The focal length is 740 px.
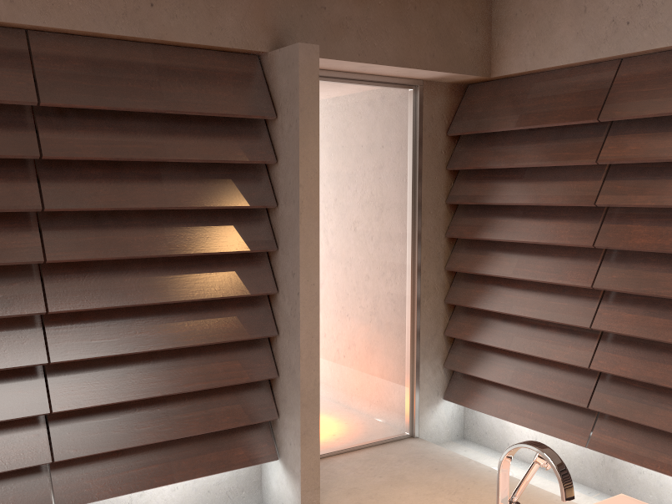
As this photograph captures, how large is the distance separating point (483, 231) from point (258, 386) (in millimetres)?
1514

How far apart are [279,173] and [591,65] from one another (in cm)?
160

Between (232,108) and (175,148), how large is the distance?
30cm

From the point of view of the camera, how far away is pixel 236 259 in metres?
3.21

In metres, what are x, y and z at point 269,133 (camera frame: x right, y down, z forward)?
(-0.29, -0.52, 3.25)

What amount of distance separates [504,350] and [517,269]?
48cm

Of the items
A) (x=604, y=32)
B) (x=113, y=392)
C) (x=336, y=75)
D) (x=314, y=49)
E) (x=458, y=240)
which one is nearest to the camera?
(x=113, y=392)

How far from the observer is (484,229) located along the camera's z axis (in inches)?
157

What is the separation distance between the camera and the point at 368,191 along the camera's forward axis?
12.9 feet

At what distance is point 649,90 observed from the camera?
3.23m

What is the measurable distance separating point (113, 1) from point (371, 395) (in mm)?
2371

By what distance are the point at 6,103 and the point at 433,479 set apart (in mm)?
2528

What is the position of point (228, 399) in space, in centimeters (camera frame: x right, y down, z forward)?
(-47, 64, 321)

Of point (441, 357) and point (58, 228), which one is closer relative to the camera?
point (58, 228)

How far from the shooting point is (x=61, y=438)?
9.13 ft

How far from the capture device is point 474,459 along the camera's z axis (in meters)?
4.07

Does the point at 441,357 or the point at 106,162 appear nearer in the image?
the point at 106,162

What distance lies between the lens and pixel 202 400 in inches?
124

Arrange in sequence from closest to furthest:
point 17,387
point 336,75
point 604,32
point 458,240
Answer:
point 17,387 → point 604,32 → point 336,75 → point 458,240

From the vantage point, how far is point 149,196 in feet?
9.53

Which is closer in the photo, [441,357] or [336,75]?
[336,75]

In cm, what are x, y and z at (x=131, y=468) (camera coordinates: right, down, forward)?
(-83, 88, 296)

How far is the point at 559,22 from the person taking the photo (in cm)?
362
